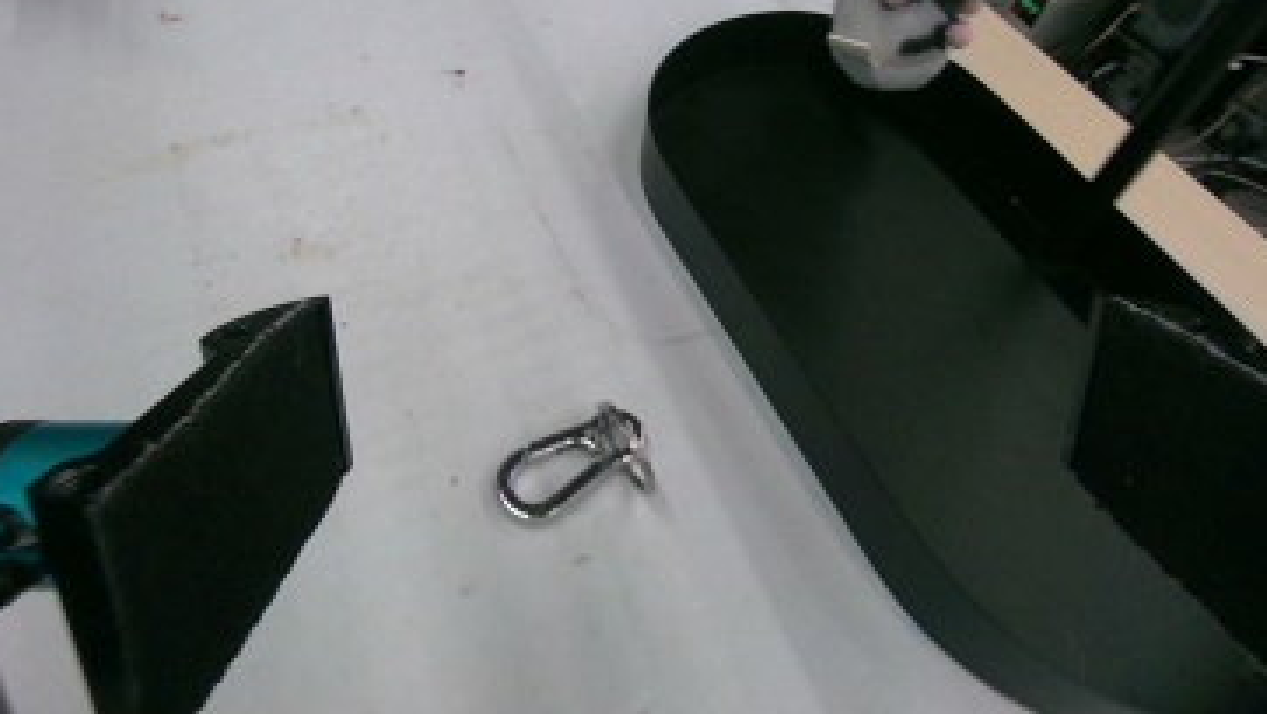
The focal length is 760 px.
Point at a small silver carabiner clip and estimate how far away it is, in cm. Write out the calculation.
Position in the image: (610, 439)
Endpoints: (499, 481), (645, 443)
Apparent size = sqrt((645 - 499)^2 + (481 - 443)^2) = 151 px
Real size: about 4.6 cm
Distance from the camera = focal length * real size / apparent size = 760 * 4.6 / 151 = 23.2 cm
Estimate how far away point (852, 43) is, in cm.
29.9
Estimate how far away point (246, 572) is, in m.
0.071
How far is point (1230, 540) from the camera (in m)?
0.067
